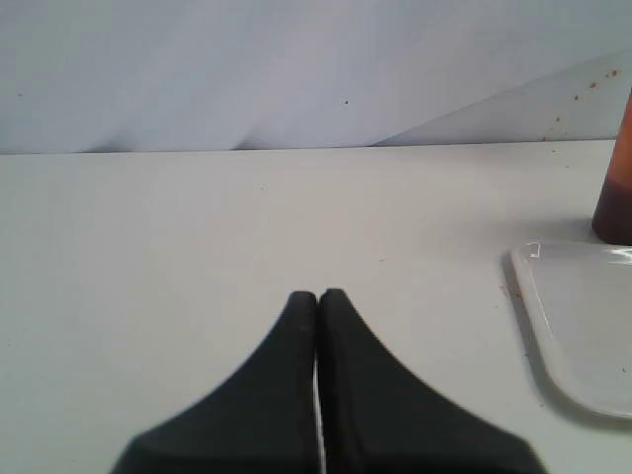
The distance between the camera and the spot at pixel 422,358 comes out to 0.35 m.
In camera coordinates, the spot at pixel 266,292 has a depth of 0.42 m.
The distance from the camera to the spot at pixel 306,84 is 0.63 m.
Between the spot at pixel 422,139 and the spot at pixel 144,28, the object deeper in the scene is the spot at pixel 422,139.
